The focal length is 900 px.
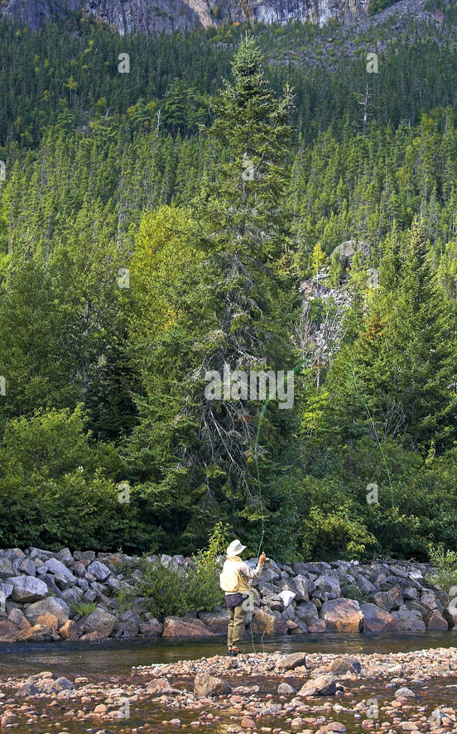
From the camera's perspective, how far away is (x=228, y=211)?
31.7m

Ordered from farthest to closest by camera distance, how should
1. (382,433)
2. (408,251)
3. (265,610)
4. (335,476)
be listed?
(408,251) > (382,433) > (335,476) > (265,610)

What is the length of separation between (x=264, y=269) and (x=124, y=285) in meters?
10.7

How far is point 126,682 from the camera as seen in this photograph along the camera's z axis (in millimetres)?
14481

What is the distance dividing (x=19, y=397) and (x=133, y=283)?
748 centimetres

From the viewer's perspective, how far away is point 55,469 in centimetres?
2928

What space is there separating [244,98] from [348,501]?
51.4 feet

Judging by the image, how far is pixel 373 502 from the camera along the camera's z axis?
118 feet

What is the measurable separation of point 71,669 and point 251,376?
622 inches

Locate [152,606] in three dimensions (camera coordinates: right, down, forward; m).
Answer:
(-2.09, 6.60, 24.47)

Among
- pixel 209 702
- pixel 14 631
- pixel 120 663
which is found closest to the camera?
pixel 209 702

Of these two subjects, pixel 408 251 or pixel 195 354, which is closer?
pixel 195 354

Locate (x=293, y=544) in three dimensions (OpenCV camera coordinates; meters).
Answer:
(2.29, 6.25, 31.43)

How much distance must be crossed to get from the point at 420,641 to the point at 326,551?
1147cm

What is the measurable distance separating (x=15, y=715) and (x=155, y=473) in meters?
20.6

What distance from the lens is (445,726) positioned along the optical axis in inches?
428

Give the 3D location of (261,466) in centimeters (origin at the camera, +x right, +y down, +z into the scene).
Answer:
(113, 344, 3104)

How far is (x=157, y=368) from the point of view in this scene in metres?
33.0

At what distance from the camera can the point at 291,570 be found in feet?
97.7

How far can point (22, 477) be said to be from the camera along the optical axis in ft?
90.7

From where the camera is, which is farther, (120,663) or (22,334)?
(22,334)

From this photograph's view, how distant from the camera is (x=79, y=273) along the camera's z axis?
142 feet

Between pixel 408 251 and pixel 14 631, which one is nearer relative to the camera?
pixel 14 631
